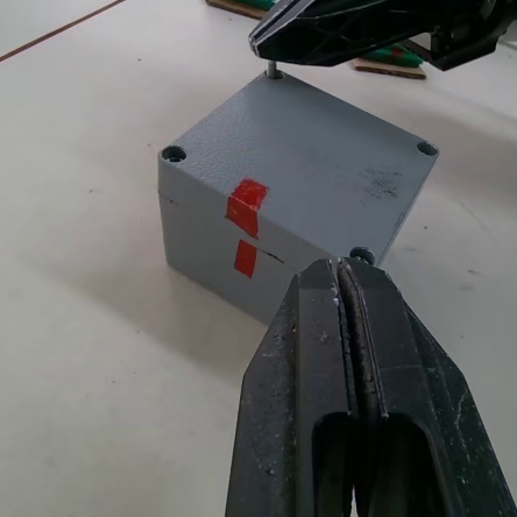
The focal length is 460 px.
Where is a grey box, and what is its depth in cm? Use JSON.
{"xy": [341, 174], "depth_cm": 15.5}
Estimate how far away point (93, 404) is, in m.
0.149
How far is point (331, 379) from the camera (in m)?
0.061
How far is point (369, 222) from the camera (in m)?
0.144
